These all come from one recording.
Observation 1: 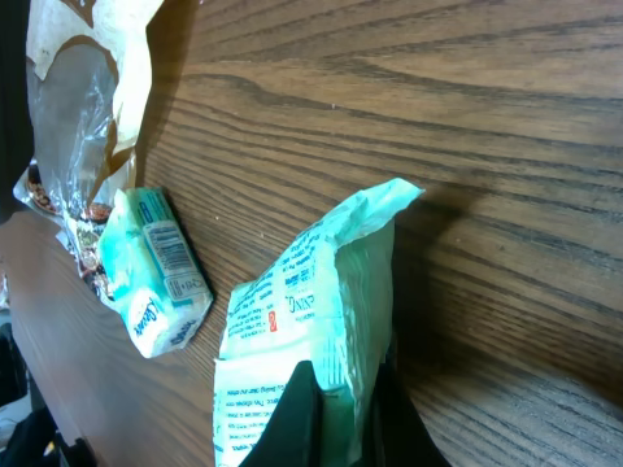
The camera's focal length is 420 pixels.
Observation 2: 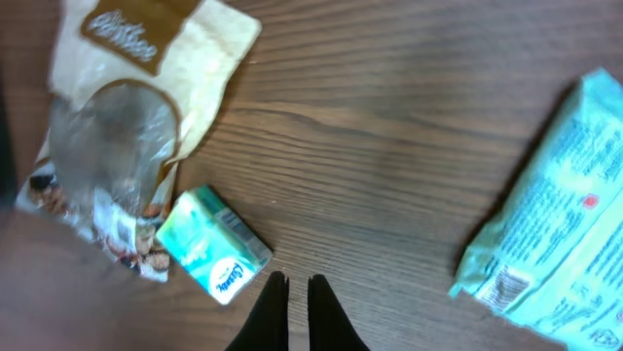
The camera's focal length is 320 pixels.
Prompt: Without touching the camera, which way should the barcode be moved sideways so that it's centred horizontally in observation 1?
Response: right

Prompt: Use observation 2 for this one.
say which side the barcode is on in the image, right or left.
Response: right

